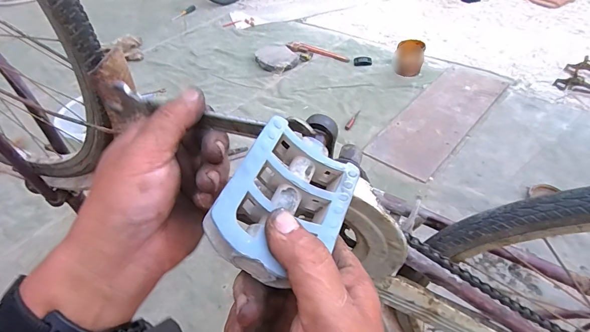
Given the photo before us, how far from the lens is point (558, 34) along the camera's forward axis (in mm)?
1824

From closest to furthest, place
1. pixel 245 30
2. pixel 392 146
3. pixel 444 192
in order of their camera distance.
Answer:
pixel 444 192
pixel 392 146
pixel 245 30

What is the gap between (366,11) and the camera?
218.5 centimetres

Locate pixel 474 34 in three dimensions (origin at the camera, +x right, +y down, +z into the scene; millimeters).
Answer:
(947, -695, 1905)

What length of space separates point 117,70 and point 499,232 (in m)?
0.432

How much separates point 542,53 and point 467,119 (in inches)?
27.47

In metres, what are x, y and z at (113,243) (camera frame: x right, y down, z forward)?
(-0.110, 0.047, 0.218)

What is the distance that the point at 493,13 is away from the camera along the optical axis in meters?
2.017

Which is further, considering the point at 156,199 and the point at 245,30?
the point at 245,30

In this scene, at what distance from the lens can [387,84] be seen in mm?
1598

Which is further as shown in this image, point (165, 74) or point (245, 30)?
point (245, 30)

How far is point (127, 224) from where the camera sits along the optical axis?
21.7 centimetres

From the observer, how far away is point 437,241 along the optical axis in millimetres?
415

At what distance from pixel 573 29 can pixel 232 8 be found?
1.886 m

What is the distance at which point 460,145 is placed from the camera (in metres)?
1.310

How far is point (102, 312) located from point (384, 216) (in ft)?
0.750

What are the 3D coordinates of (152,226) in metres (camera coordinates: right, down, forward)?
(-0.089, 0.038, 0.226)

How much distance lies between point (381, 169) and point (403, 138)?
0.584 ft

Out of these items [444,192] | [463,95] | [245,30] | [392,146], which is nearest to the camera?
[444,192]

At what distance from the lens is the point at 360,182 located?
32.7 centimetres

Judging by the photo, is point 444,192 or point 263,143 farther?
point 444,192

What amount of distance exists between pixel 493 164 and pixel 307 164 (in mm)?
1233

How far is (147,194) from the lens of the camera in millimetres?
219
